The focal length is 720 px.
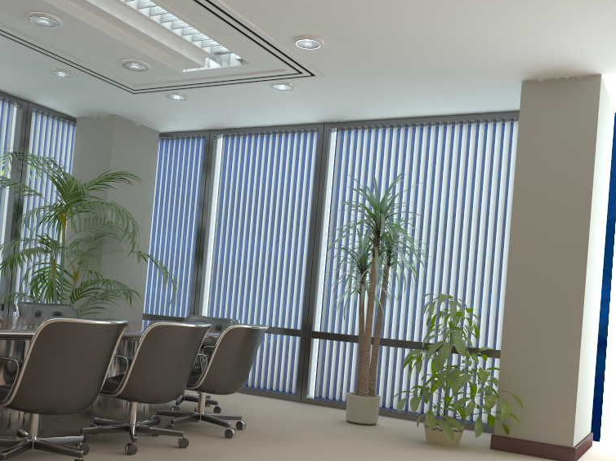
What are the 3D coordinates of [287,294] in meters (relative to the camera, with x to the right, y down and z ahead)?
(-0.23, 0.72, 8.05)

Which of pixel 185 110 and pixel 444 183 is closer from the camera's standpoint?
pixel 444 183

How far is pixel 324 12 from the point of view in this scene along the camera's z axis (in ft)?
16.7

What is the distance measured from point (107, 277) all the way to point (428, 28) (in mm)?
4718

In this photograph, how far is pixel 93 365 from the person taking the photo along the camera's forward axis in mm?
3910

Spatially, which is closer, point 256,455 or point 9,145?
point 256,455

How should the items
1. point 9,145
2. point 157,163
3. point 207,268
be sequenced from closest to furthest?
point 9,145 < point 207,268 < point 157,163

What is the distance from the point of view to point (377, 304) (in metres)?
7.02

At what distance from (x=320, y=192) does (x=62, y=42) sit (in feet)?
10.1

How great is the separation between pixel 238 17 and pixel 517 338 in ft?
10.8

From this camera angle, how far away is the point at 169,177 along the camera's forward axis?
29.7 feet

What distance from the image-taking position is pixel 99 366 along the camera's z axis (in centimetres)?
397

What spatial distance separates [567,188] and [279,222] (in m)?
3.35

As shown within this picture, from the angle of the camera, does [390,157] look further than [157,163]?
No

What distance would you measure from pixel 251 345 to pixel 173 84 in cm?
286

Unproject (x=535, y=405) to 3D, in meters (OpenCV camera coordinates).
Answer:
(1.81, 1.40, 5.73)

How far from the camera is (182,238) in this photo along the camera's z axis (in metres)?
8.76

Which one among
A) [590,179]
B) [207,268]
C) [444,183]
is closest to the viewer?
[590,179]

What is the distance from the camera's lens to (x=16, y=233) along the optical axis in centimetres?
782

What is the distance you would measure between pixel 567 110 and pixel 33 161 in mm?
5640

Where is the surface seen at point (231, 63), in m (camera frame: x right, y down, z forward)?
(-0.66, -1.43, 6.30)

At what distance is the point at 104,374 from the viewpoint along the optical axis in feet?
13.4

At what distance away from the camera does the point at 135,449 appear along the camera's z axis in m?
4.39
